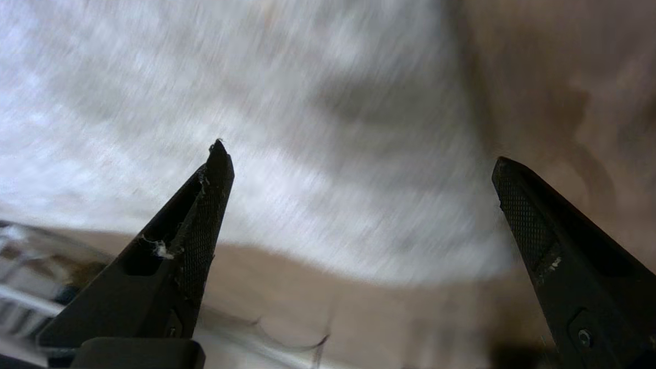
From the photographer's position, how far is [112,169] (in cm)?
35.6

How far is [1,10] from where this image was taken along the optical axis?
20.2 centimetres

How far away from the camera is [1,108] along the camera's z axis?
31.4 centimetres

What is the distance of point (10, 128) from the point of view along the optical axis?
0.35 meters

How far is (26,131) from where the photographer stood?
1.122ft

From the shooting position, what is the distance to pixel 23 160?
42.0 centimetres
